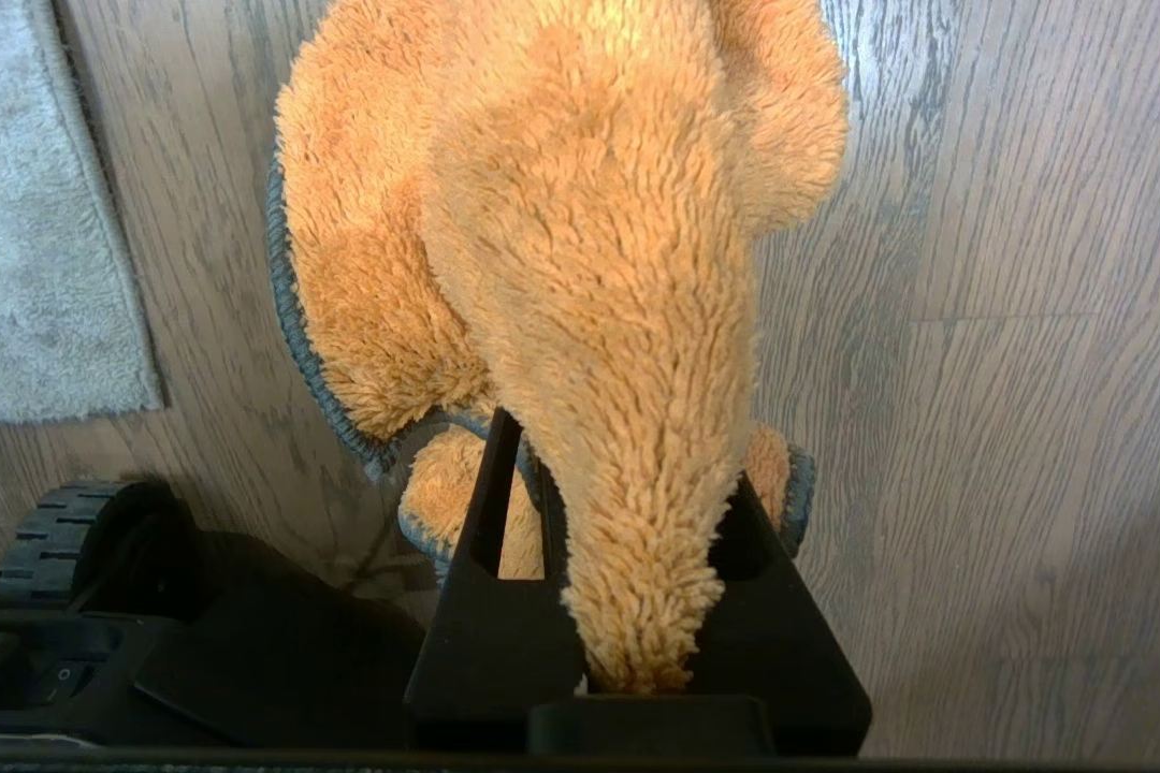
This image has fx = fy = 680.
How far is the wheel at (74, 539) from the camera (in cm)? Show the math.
Physical size ≈ 6.2 cm
Edge pixels: (39, 501), (100, 568)
Size in pixels = √((100 − 39)² + (568 − 501)²) = 91 px
Distance = focal length × physical size / size in pixels = 680 × 6.2 / 91 = 46.3 cm
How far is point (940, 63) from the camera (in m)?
0.397
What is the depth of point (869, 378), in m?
0.481
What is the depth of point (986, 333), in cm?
46.6
